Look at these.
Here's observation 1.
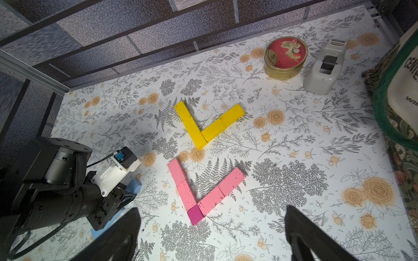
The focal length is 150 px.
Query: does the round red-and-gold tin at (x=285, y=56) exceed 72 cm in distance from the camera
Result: No
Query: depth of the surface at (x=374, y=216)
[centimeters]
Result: Its depth is about 26.1 cm.
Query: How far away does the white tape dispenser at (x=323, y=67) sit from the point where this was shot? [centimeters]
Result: Roughly 33.3 cm.
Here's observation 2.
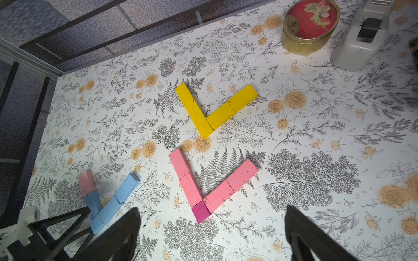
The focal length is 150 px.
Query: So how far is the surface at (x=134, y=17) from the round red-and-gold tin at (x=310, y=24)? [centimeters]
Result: About 47.8 cm.
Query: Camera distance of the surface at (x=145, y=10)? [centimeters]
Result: Close to 43.4 cm.
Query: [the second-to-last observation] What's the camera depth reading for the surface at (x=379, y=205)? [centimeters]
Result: Maybe 26.5 cm.
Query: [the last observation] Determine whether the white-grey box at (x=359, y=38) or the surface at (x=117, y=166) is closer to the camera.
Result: Should be the white-grey box at (x=359, y=38).
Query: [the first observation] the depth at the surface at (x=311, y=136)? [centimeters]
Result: That's 33.2 cm.
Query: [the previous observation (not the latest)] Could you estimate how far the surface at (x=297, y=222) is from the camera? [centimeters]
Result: The surface at (x=297, y=222) sits about 7.7 cm away.
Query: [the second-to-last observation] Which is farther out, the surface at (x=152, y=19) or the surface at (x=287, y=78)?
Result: The surface at (x=152, y=19), I'd say.
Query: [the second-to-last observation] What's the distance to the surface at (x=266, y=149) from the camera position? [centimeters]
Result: Somewhere near 34.9 cm.
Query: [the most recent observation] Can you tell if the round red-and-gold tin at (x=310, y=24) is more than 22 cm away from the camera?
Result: Yes
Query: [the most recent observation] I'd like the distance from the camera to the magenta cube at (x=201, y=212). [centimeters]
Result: Its depth is about 29.1 cm.
